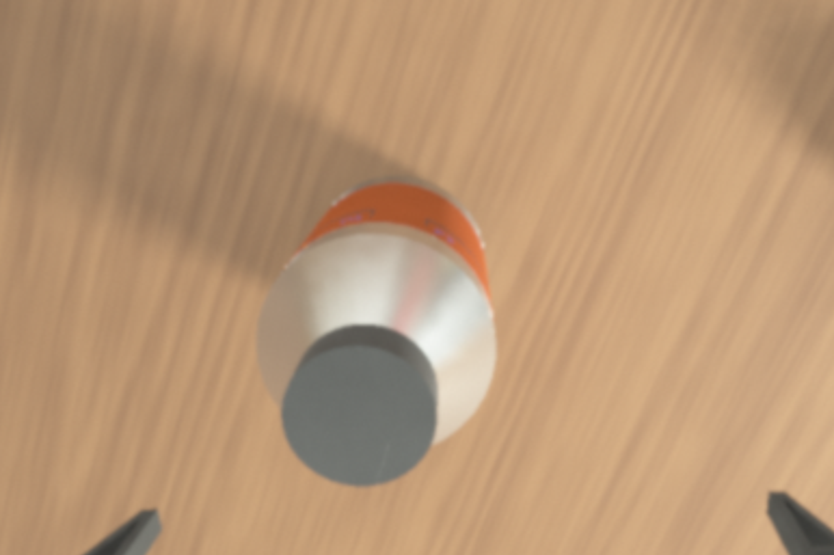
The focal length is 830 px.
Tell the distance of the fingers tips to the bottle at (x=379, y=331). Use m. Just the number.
0.041
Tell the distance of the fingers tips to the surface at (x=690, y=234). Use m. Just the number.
0.162
